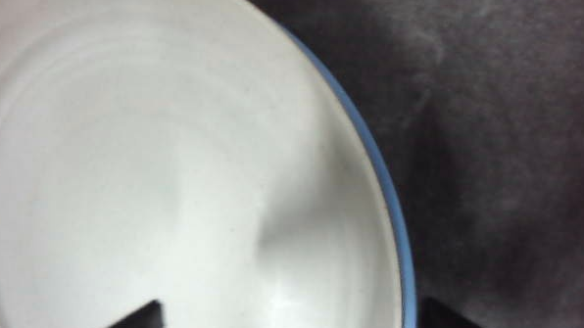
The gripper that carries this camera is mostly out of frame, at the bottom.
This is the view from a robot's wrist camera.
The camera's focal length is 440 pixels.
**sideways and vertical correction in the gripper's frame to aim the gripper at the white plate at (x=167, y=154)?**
left by 48 mm / up by 30 mm

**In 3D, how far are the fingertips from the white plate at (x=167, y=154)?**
84 mm

